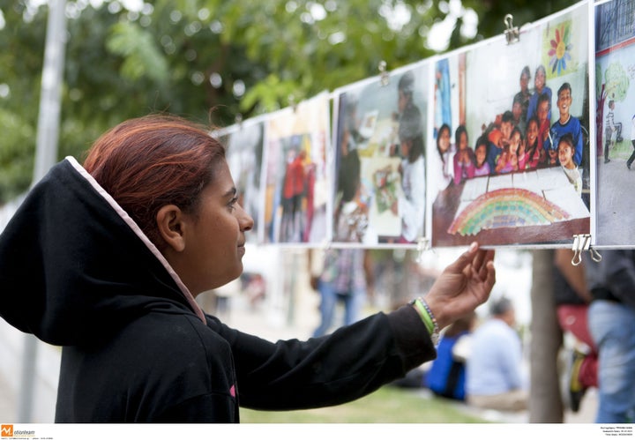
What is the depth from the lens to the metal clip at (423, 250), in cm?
252.1
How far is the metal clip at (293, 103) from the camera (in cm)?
355.1
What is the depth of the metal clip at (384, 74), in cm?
283.6
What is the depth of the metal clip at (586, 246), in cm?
192.5
